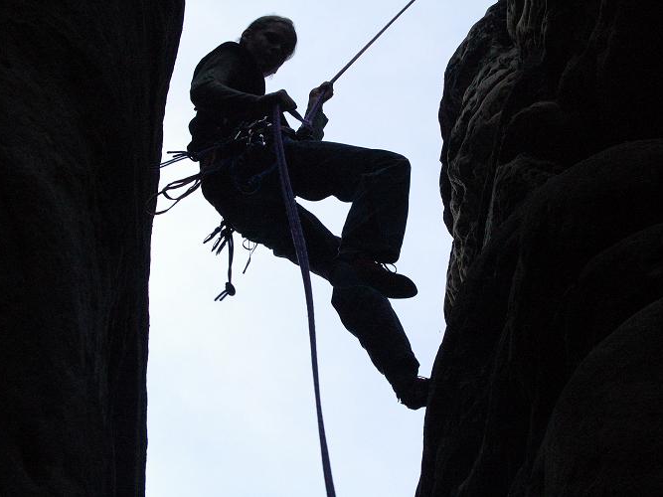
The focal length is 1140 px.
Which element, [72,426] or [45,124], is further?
[45,124]

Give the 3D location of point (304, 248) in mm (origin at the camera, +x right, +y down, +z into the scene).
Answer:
(-116, -2, 4930)

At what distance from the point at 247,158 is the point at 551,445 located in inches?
142

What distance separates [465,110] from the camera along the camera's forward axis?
24.8 feet

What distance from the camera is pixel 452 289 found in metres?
7.67

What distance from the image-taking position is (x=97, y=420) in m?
3.67

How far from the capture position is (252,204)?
6.45 m

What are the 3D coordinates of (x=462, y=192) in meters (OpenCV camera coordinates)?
(0.86, -0.37, 7.44)

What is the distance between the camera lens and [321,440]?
3772 mm

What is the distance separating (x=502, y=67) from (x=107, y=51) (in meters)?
3.62

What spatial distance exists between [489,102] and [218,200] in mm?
1849

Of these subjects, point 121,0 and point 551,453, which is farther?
point 121,0

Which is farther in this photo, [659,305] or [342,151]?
[342,151]

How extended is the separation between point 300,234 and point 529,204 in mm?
1066

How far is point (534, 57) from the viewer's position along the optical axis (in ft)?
20.8

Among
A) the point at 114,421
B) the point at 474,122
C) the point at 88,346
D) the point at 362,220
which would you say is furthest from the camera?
the point at 474,122

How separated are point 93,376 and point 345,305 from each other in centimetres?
193

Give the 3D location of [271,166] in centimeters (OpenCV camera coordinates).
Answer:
(-33, -46, 640)

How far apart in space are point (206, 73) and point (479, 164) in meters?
1.78

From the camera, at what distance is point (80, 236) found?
13.0ft

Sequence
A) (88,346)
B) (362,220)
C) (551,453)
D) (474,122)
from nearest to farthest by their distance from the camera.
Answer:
1. (551,453)
2. (88,346)
3. (362,220)
4. (474,122)

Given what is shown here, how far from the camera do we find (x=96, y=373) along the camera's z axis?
3.85 metres

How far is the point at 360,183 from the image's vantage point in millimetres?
6121
